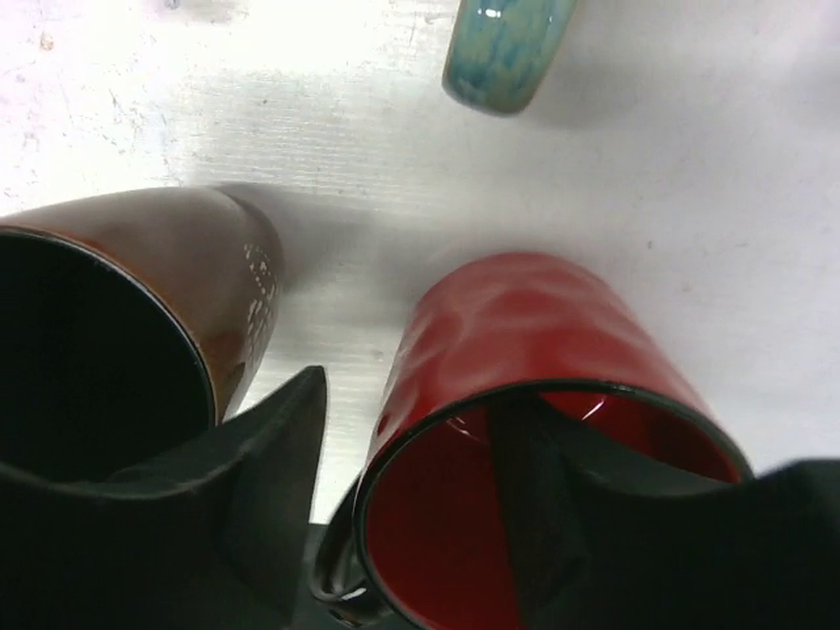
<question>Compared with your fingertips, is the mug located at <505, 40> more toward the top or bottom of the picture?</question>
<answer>top</answer>
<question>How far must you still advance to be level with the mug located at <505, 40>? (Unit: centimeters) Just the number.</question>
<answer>0.8</answer>
